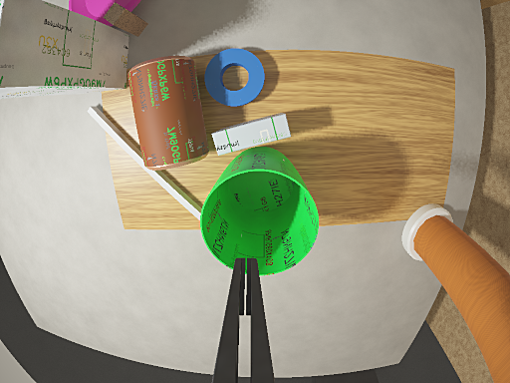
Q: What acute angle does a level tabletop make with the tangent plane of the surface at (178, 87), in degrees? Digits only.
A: 44
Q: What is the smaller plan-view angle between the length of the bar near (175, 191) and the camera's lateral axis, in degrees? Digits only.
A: 44
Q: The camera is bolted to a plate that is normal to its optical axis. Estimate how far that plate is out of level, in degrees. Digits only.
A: 19
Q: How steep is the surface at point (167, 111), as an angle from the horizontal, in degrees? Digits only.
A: 21
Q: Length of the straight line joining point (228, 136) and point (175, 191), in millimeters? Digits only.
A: 114
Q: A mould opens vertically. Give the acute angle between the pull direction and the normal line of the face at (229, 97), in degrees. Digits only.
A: 0
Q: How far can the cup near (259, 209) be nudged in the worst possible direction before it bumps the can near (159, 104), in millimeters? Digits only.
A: 25
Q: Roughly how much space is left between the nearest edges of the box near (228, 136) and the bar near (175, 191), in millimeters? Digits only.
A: 83
